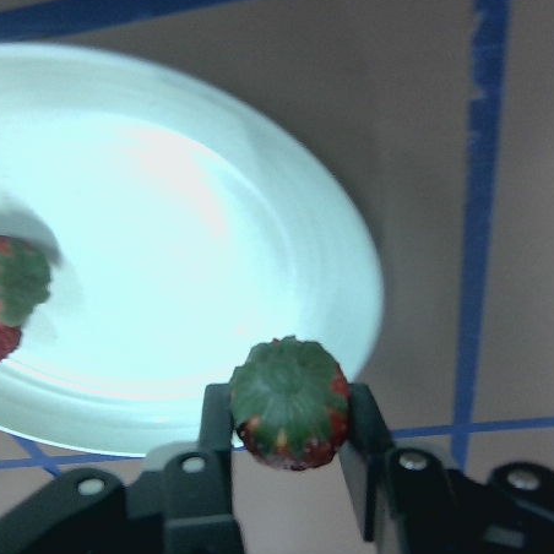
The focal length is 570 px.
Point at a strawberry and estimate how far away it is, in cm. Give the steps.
Pixel: (291, 386)
Edges: (289, 337), (289, 468)
Apparent size = 468 - 337 = 131 px
True size ~ 3.1 cm
Distance from the camera = focal length * true size / apparent size = 570 * 3.1 / 131 = 13.5 cm
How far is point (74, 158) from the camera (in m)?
0.179
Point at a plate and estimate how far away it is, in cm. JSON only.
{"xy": [201, 239], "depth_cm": 20.3}
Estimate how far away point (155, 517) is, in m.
0.086
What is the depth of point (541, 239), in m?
0.207
